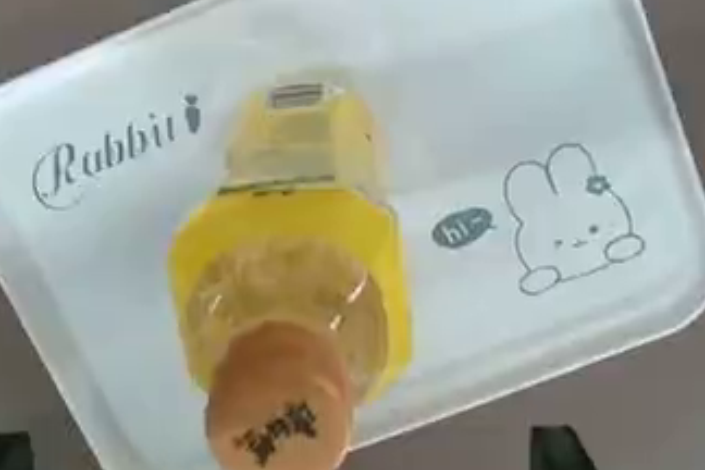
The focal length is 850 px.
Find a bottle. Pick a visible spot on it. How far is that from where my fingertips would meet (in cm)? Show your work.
Where the fingertips would meet: pixel (289, 433), depth ≈ 15.6 cm
Bottle: pixel (286, 270), depth ≈ 19.1 cm
Ahead = object depth - fingertip depth = 19.1 - 15.6 = 3.5 cm
Right of the fingertips ≈ -0.3 cm
Down from the fingertips ≈ -2.5 cm
Total distance = √(ahead² + right² + down²) = √(3.5² + (-0.3)² + (-2.5)²) = 4.3 cm
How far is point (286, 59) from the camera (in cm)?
36.6
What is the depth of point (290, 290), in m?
0.18
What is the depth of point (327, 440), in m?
0.17
